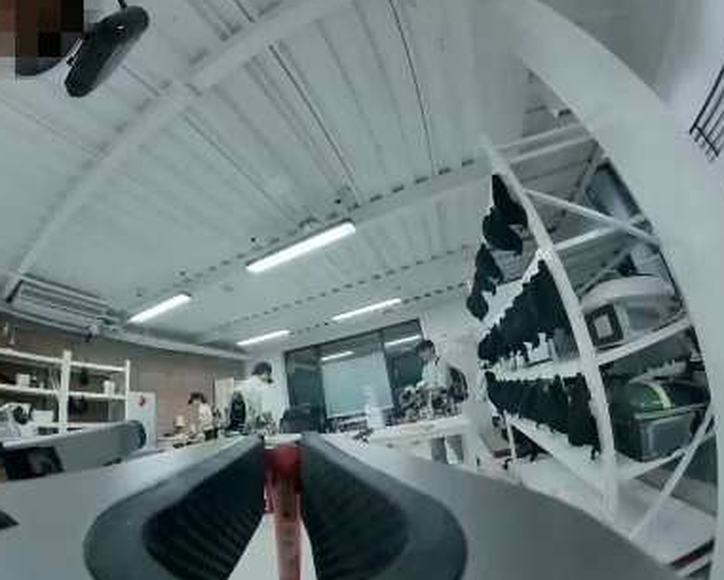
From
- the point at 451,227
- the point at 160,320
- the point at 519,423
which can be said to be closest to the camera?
the point at 519,423

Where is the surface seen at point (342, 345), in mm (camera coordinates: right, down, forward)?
(-368, 1135, 5884)

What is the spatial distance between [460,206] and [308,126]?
86.98 inches

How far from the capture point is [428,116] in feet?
7.129

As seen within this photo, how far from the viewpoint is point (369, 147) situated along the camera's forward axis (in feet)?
7.661

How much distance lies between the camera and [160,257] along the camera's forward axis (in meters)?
2.857

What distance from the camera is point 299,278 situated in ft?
14.015

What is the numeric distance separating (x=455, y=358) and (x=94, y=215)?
6.144 meters

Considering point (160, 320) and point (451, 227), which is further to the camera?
point (160, 320)

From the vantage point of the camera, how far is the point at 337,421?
18.036 ft

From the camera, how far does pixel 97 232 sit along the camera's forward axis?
213.2 cm

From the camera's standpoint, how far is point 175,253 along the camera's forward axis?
2.886m

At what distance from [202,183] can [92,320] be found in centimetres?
320.6

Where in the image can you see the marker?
[284, 520]

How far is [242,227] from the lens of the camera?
2.819 m

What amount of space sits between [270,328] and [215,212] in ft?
10.033

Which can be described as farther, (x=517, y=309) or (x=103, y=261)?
(x=103, y=261)

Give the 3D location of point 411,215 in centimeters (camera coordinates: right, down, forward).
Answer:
(60.3, -87.6, 345.8)
